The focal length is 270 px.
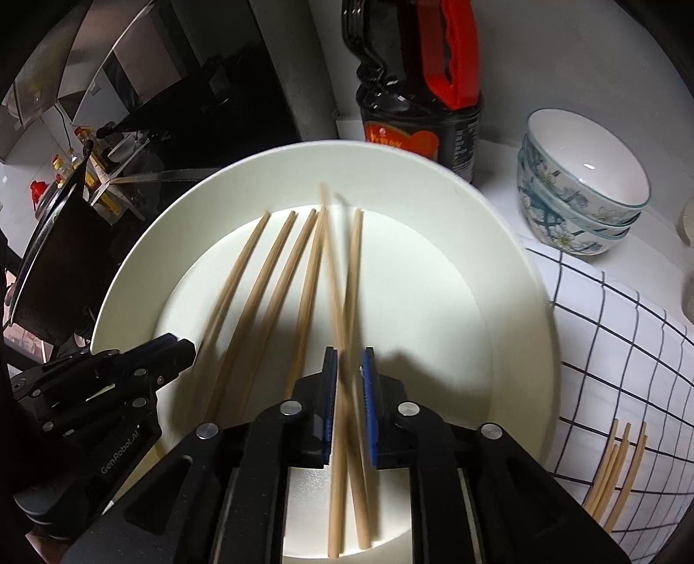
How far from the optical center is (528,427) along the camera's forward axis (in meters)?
0.081

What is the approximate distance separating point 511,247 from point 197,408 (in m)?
0.213

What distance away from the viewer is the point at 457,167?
0.581 feet

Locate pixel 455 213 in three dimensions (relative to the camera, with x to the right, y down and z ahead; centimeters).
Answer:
(6.1, -4.7, 13.9)

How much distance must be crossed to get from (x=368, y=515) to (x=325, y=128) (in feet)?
1.150

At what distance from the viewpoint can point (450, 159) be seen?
16.7 centimetres

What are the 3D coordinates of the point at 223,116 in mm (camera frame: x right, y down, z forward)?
(-144, -207, 233)

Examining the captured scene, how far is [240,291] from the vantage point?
192 mm

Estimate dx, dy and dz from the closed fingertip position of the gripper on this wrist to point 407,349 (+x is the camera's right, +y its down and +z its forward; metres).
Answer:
(0.033, -0.006, 0.021)

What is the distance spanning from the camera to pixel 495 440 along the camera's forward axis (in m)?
0.060

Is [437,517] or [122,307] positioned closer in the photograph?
[437,517]

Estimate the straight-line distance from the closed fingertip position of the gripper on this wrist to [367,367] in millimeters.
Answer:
24

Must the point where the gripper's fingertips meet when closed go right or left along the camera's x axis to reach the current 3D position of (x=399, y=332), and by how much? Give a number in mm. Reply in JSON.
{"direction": "right", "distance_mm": 29}

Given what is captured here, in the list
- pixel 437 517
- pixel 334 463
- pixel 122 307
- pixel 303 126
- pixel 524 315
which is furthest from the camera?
pixel 303 126

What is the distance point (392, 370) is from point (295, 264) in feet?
0.331

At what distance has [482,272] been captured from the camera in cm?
13.7

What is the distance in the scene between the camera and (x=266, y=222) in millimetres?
217

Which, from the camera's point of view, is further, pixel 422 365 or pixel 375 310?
pixel 375 310

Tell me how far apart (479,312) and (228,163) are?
13.79 inches

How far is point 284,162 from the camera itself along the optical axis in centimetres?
18.3

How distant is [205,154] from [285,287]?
0.286 metres

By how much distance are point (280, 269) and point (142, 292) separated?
0.129m

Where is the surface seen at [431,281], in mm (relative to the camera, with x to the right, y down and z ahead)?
(53, -9, 166)

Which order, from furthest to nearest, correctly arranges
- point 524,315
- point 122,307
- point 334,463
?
point 122,307, point 334,463, point 524,315

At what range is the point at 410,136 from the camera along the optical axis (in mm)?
154

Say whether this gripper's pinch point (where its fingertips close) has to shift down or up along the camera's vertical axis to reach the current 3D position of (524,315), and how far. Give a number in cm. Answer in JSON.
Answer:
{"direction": "up", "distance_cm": 2.8}

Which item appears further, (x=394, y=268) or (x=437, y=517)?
(x=394, y=268)
